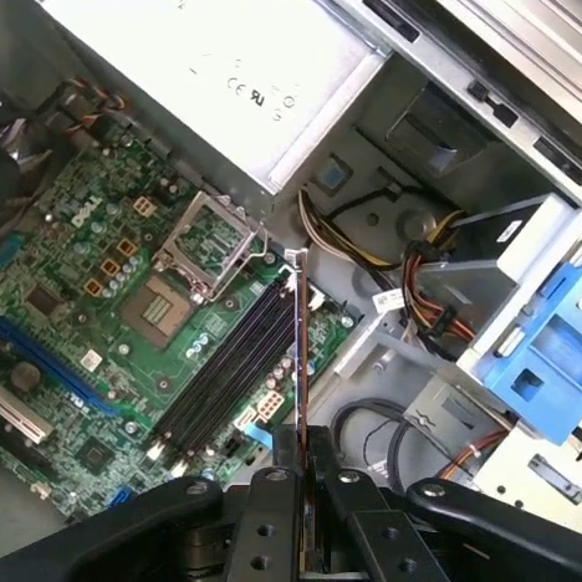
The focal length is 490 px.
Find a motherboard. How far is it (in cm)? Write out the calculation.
Position in the image: (113, 357)
Edges: (19, 476), (239, 210)
Apparent span = sqrt((239 - 19)^2 + (476 - 210)^2) = 345 px
True span: about 24.8 cm
Distance = focal length * true span / apparent span = 490 * 24.8 / 345 = 35.2 cm
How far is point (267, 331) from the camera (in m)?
0.346
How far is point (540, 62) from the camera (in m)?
0.362
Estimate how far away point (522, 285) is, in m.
0.206
